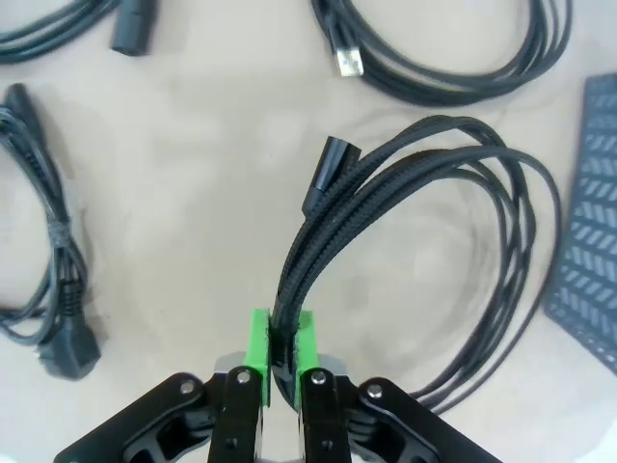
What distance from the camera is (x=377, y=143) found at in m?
0.18

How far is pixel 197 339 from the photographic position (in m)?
0.20

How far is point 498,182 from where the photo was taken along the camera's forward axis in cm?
19.4

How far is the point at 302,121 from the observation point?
0.17 meters

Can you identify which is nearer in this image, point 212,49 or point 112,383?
point 212,49

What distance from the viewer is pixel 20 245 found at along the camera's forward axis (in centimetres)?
17.0

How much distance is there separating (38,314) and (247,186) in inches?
6.46

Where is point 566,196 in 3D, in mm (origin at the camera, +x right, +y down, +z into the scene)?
(190, -32, 208)

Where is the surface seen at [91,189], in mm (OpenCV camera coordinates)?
(-122, -28, 169)

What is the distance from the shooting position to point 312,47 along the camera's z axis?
0.16 m

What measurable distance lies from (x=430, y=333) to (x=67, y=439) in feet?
1.02

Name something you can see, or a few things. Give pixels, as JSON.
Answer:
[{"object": "USB cable", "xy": [443, 95]}]

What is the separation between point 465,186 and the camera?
0.20 metres

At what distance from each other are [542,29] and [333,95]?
15.6 centimetres

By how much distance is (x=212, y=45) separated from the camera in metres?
0.16

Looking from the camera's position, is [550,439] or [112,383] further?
[550,439]

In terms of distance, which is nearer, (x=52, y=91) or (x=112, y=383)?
(x=52, y=91)

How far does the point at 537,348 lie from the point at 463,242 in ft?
0.45
